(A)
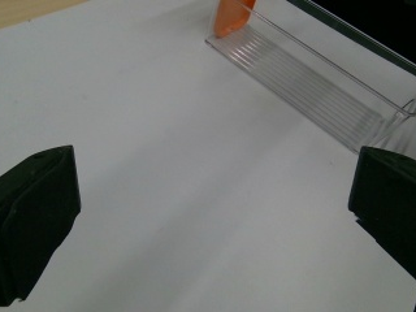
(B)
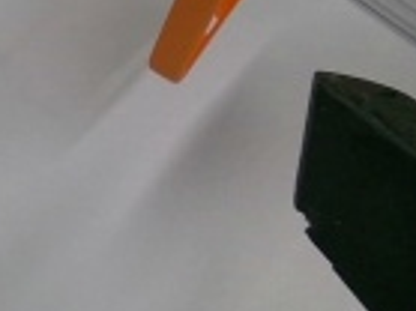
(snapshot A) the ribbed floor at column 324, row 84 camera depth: 399 mm.
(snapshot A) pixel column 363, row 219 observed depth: 87 mm.
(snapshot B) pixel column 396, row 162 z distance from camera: 89 mm.
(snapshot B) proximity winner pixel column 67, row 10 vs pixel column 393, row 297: Pixel column 393, row 297.
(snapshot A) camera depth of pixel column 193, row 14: 421 mm.
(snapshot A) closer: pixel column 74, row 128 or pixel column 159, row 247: Pixel column 159, row 247.
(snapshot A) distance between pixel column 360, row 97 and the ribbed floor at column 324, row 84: 55 mm.
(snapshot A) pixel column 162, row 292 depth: 206 mm.
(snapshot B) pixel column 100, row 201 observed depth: 244 mm.
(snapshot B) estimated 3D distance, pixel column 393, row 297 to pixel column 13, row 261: 160 mm.
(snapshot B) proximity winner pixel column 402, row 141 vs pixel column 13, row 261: Pixel column 402, row 141.
